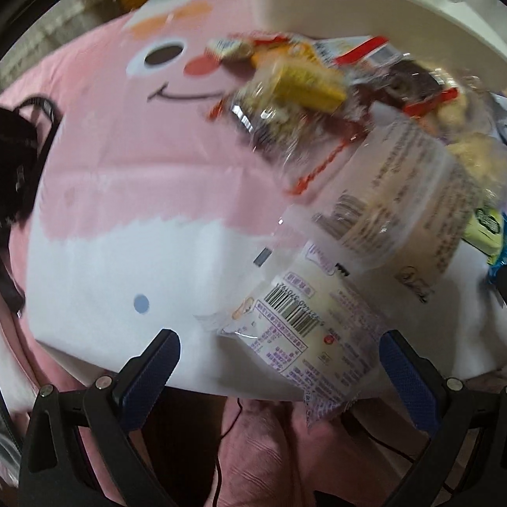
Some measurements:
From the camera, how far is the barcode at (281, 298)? 172 mm.
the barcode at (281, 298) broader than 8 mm Yes.
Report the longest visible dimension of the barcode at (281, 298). 42 mm.
